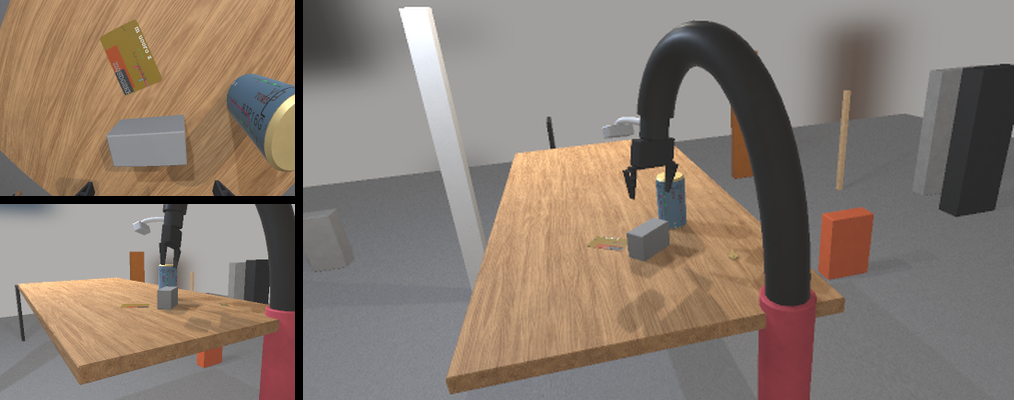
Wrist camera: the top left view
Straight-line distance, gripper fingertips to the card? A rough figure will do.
16 cm
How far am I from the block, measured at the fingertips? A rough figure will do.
7 cm
